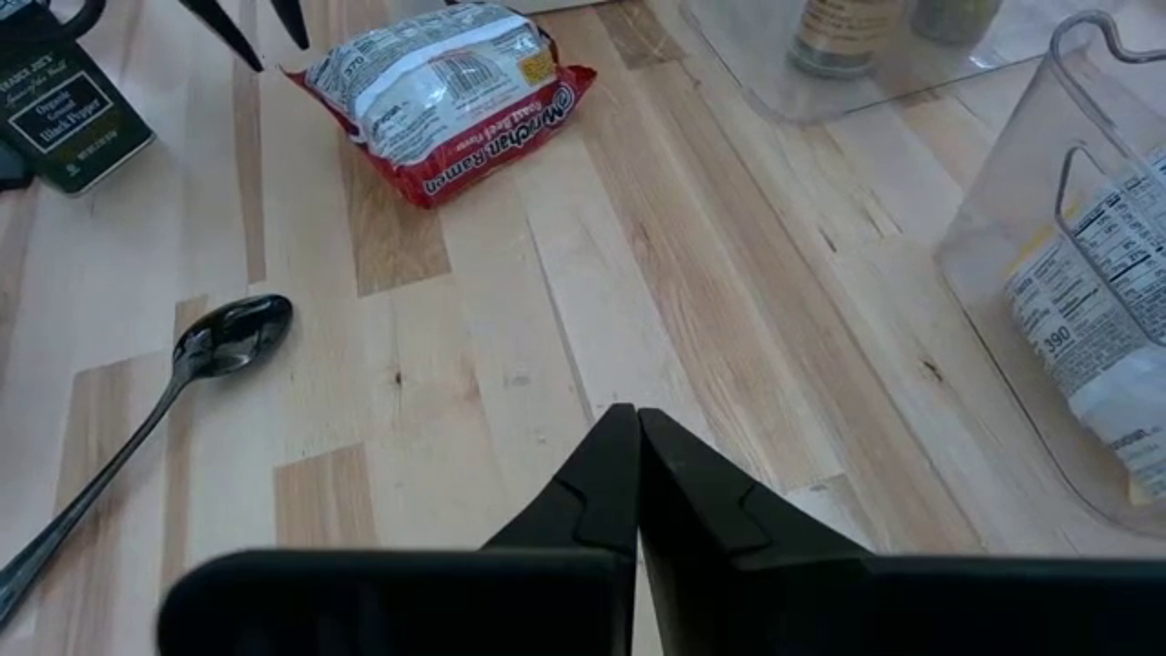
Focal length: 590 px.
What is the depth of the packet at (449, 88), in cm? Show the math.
Physical span ≈ 11.5 cm
Edge pixels: (355, 143), (543, 35)
Span in the image = sqrt((543 - 355)^2 + (143 - 35)^2) = 217 px
Depth = focal length * physical span / span in the image = 590 * 11.5 / 217 = 31.3 cm
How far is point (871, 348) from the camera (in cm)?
26.1
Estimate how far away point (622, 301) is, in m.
0.277
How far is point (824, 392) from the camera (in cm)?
25.1
